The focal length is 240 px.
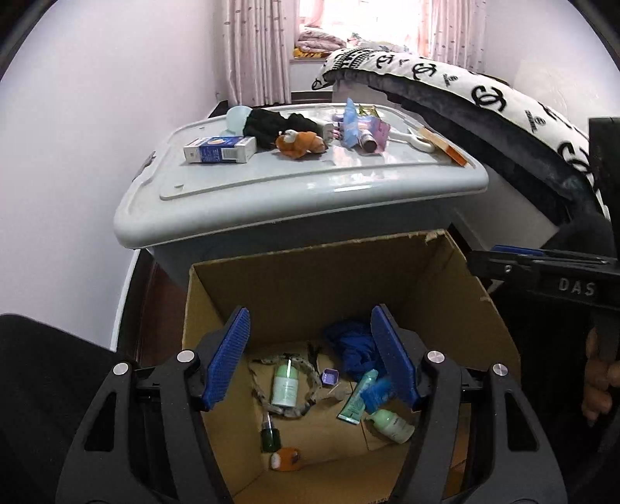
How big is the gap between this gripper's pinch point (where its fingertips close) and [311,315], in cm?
28.9

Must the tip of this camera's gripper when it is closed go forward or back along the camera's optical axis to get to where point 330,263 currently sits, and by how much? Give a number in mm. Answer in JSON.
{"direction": "forward", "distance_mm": 182}

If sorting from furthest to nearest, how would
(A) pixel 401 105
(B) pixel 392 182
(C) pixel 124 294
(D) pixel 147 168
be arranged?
(A) pixel 401 105 > (C) pixel 124 294 > (D) pixel 147 168 > (B) pixel 392 182

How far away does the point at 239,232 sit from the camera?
0.948 ft

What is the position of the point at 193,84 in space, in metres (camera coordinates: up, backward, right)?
(1.035, -1.065, -0.731)

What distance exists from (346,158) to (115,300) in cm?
60.6

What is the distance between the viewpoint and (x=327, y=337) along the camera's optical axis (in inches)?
18.39

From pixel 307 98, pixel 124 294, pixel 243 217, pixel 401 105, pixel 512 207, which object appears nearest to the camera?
pixel 243 217

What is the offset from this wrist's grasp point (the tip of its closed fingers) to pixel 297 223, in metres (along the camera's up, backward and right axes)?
(0.071, -0.172, -0.017)

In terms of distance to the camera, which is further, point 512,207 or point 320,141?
point 512,207

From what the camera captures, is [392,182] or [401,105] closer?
[392,182]

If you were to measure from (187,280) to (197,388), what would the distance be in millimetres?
339

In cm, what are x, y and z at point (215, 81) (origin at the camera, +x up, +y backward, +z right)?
(154.1, -161.5, -86.7)

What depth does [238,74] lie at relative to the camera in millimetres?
1595

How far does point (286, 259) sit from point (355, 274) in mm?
110

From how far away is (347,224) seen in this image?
32.4cm

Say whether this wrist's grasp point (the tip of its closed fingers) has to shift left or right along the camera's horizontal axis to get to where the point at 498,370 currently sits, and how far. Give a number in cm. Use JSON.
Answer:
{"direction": "right", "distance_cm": 6.6}

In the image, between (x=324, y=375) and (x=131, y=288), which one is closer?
(x=324, y=375)

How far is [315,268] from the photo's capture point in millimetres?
314

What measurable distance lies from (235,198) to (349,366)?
351 mm

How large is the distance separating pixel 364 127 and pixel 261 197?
0.251m

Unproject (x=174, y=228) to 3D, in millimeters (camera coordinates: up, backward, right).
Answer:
(27, -243, -159)

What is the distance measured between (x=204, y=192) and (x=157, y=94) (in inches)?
31.91

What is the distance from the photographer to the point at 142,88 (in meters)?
0.523

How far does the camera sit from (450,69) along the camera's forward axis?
445 mm

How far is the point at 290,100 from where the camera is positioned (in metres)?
1.923

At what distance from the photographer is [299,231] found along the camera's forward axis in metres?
0.315
